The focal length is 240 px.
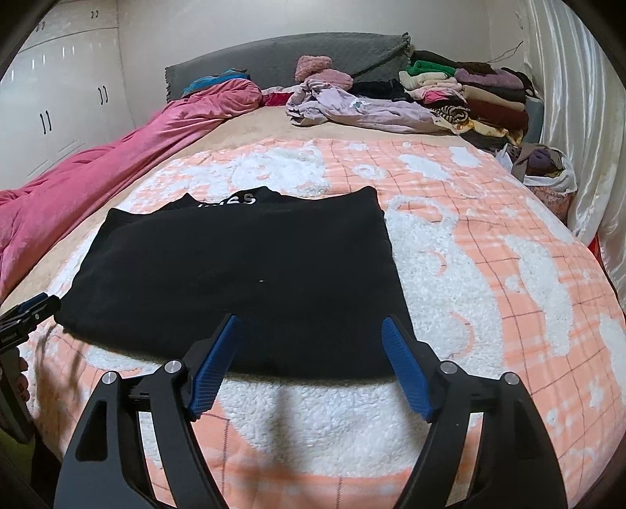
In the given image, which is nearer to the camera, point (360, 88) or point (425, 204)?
point (425, 204)

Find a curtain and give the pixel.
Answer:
(579, 118)

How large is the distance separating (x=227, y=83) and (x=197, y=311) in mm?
1617

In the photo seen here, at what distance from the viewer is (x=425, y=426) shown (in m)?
0.12

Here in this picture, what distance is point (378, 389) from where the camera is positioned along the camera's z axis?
140 millimetres

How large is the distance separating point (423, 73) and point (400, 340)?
1.76 meters

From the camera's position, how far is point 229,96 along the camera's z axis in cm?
113.8

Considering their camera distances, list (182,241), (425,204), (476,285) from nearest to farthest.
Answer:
(476,285) → (182,241) → (425,204)

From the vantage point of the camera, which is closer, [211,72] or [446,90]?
[446,90]

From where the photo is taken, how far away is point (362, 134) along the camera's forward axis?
2.058ft

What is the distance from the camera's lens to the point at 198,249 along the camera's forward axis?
0.24m

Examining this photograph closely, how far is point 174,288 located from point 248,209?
0.14 meters

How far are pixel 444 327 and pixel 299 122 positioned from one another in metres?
0.83

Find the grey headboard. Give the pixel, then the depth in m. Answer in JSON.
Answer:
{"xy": [294, 51], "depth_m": 1.368}

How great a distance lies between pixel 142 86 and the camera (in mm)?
1592

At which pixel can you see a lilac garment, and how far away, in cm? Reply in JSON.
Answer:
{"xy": [352, 110], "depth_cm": 74.2}

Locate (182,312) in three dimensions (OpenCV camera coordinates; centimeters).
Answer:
(-11.5, 4.9, 18.8)

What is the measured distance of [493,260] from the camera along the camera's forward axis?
8.28 inches

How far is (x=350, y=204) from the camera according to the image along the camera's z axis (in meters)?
0.27

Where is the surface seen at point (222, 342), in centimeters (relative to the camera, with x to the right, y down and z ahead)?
(-3.7, 3.5, 9.0)
